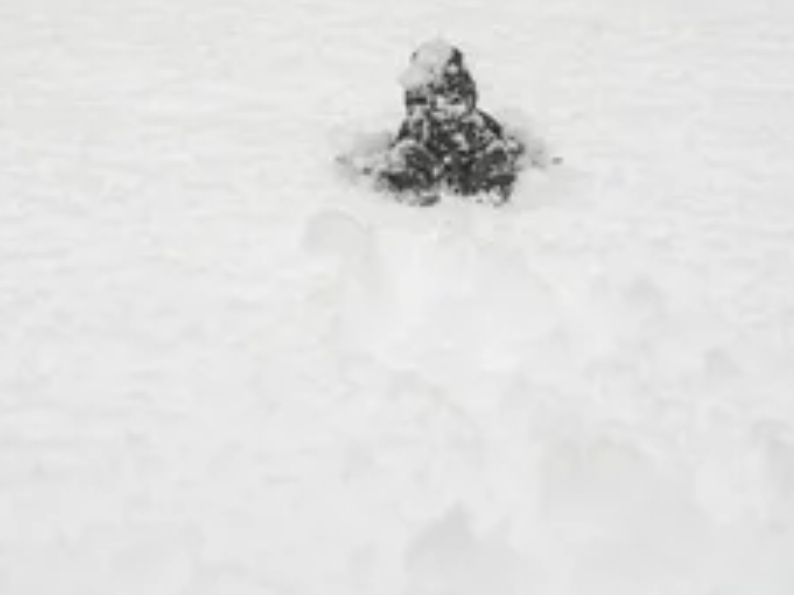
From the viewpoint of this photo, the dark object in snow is 15 ft away.
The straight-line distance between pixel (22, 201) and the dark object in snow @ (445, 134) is 4 ft.
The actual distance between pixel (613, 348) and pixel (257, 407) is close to 3 ft.
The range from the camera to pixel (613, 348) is 14 ft.
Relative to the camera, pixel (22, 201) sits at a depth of 15 ft.
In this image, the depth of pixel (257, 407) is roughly 14 ft.
